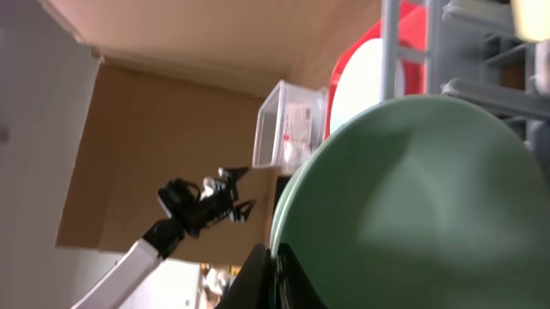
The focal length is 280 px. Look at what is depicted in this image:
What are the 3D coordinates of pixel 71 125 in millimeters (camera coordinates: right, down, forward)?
(-1698, -238, 2338)

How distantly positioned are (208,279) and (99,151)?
1545 mm

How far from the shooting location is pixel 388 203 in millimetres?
143

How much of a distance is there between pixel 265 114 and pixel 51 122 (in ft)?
7.61

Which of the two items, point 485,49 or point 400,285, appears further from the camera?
point 485,49

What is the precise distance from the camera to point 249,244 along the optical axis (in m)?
1.06

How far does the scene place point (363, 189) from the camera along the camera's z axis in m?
0.14

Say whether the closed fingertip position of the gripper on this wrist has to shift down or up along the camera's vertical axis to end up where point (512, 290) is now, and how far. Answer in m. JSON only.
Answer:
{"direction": "down", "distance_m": 0.026}

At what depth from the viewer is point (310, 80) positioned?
74.8cm

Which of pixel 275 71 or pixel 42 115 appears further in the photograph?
pixel 42 115

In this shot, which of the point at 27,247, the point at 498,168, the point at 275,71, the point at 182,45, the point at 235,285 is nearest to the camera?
the point at 235,285

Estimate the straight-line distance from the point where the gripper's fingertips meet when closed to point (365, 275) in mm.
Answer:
71

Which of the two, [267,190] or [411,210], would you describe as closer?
[411,210]

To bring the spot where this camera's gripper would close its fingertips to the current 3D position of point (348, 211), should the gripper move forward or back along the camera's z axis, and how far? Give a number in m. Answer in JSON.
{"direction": "forward", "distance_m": 0.043}

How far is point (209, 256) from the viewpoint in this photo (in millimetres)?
1030

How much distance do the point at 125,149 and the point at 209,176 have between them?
0.33 meters

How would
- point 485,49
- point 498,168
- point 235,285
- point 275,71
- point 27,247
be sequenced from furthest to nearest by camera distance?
point 27,247
point 275,71
point 485,49
point 498,168
point 235,285

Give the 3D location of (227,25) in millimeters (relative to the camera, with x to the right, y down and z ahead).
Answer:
(-135, -385, 830)

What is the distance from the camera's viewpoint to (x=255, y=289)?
0.206ft

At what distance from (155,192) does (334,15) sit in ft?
2.80

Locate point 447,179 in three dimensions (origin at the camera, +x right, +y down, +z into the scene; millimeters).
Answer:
(87, 13, 138)

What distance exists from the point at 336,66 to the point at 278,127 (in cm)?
16.2

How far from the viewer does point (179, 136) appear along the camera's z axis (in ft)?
3.59

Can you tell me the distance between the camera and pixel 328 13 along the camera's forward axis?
26.62 inches

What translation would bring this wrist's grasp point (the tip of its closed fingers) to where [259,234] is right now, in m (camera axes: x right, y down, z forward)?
(-0.047, 0.275, 0.972)

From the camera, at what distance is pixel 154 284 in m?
2.36

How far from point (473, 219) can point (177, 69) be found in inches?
45.13
